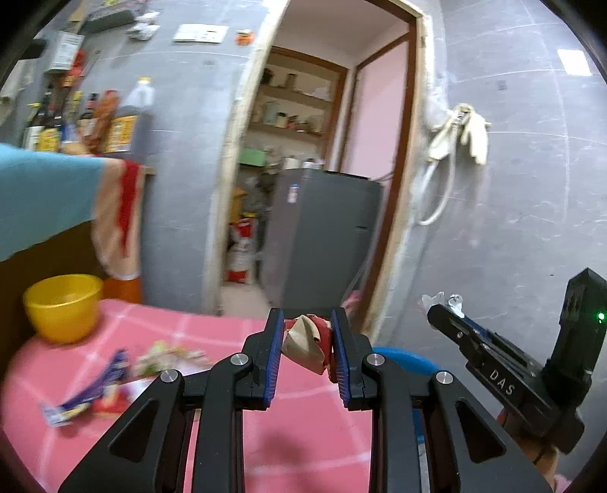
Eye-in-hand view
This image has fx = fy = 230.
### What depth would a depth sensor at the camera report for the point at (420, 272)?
37.4 in.

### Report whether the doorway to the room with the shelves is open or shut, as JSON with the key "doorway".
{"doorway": "open"}

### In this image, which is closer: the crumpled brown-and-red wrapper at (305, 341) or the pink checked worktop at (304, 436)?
The crumpled brown-and-red wrapper.

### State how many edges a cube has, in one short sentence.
A cube has 12 edges.

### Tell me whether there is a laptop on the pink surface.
No, there is no laptop on the pink surface.

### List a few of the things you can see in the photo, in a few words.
Yellow bowl, bottles, grey fridge, wrappers, white gloves

